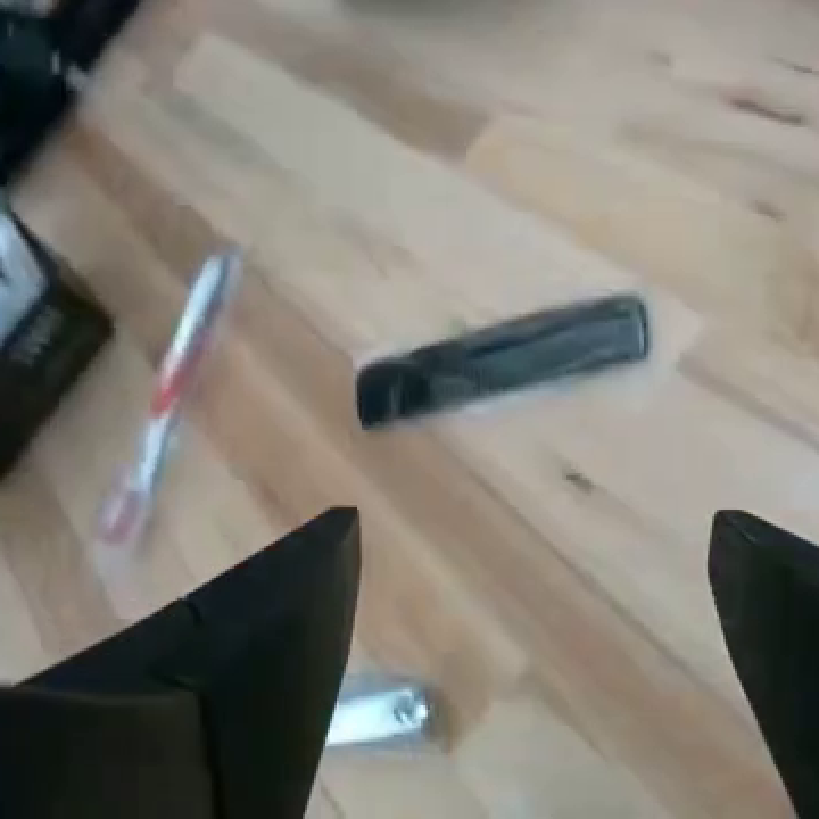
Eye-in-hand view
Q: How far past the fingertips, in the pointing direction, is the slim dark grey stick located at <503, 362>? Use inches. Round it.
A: 7 inches
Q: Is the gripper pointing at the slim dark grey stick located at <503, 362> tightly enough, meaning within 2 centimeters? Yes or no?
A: no
